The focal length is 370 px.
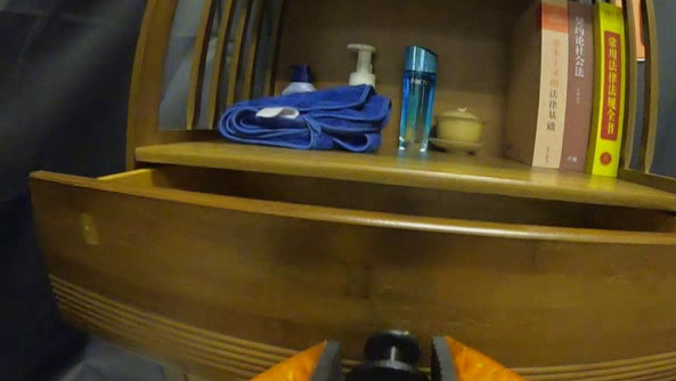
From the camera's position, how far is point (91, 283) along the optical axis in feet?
0.645

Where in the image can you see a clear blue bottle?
[415,96]

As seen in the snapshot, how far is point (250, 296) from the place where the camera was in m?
0.169

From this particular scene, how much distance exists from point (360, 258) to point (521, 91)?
49.6 centimetres

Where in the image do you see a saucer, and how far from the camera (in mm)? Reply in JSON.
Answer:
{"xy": [456, 144], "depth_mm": 557}

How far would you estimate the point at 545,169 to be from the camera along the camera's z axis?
41.5 centimetres

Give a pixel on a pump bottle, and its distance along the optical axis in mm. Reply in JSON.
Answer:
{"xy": [361, 66], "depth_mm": 617}

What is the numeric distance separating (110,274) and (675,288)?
0.314 m

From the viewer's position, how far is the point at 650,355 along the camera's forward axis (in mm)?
129

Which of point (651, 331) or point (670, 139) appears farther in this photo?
point (670, 139)

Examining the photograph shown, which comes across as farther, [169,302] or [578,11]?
[578,11]

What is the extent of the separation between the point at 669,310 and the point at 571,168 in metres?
0.365

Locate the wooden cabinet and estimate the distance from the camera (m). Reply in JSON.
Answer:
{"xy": [155, 45], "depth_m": 0.333}

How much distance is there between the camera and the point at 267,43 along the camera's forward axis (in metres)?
0.633

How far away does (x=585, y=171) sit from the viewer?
428 mm

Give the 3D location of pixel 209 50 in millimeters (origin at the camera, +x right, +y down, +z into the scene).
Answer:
(-191, -227, 481)

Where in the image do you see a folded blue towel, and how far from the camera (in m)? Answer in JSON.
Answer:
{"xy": [308, 116], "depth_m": 0.404}

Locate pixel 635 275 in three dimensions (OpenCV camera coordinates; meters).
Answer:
(0.136, 0.046, 0.128)

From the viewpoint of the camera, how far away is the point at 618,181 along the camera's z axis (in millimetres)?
345

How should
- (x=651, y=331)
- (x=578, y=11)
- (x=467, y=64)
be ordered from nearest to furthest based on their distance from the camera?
(x=651, y=331)
(x=578, y=11)
(x=467, y=64)

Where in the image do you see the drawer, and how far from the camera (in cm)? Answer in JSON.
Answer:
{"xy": [383, 284], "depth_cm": 15.3}

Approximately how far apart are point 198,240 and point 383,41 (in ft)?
1.933

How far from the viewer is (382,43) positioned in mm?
632
